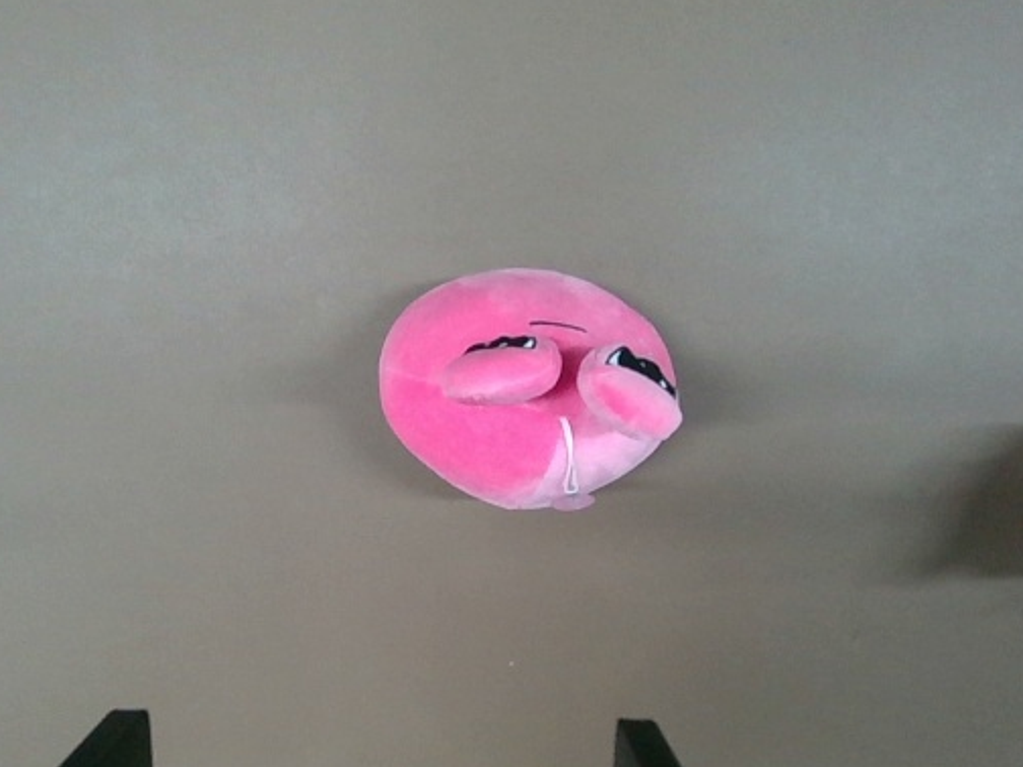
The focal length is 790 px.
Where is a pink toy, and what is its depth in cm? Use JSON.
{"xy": [528, 382], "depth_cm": 38.7}
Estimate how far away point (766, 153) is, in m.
0.527
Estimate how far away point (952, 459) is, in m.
0.573
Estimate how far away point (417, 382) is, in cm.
46.5
